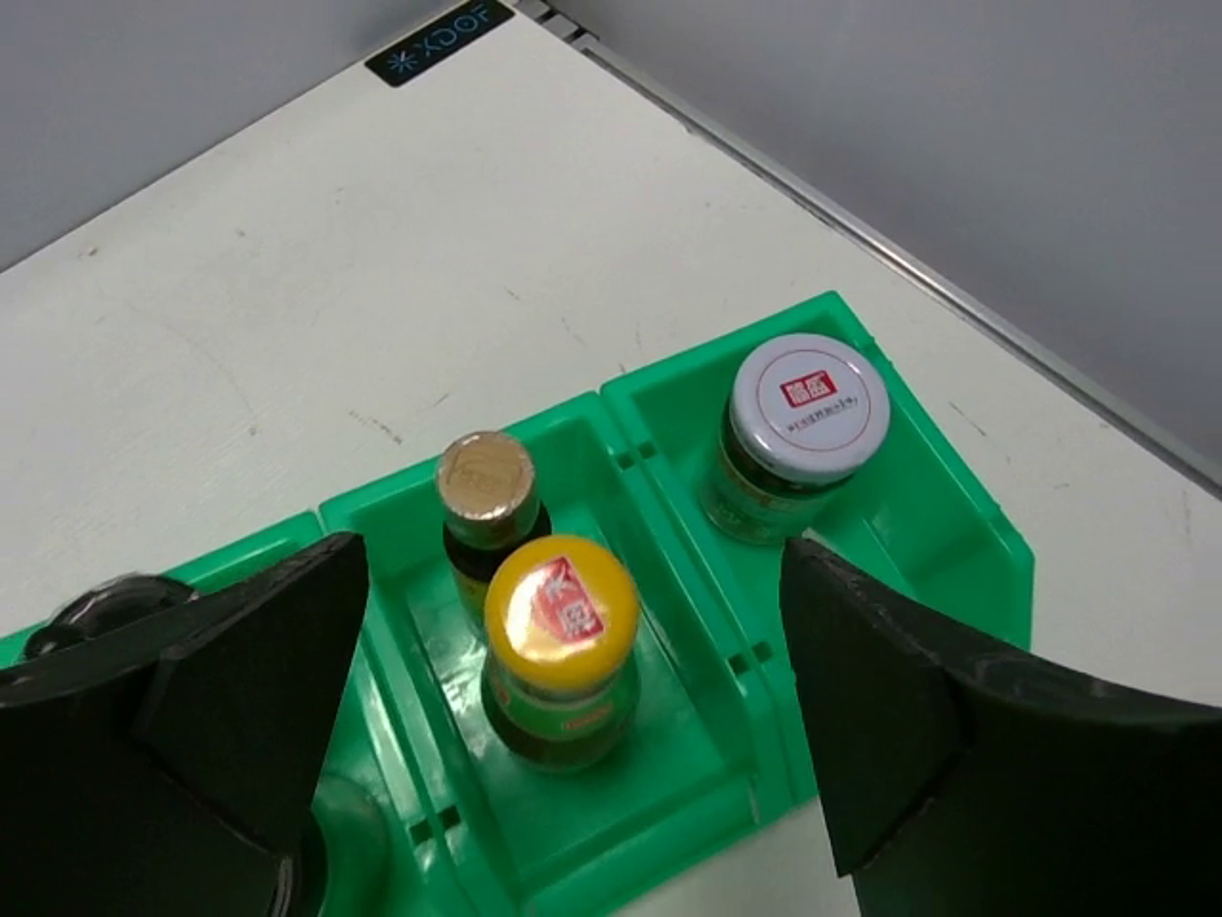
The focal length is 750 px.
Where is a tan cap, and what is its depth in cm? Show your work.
Position in the image: (485, 469)
Edges: (475, 432), (501, 545)
Size in pixels = sqrt((501 - 475)^2 + (545 - 432)^2) = 116 px
Physical size: about 3.5 cm
Distance = focal length * physical size / size in pixels = 750 * 3.5 / 116 = 22.6 cm
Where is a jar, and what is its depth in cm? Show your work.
Position in the image: (562, 610)
Edges: (487, 653), (632, 653)
Size in pixels = 632 - 487 = 145 px
Physical size: about 3.1 cm
Distance = focal length * physical size / size in pixels = 750 * 3.1 / 145 = 16.0 cm
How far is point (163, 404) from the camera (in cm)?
38.6
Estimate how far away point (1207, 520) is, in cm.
38.3
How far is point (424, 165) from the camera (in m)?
0.46
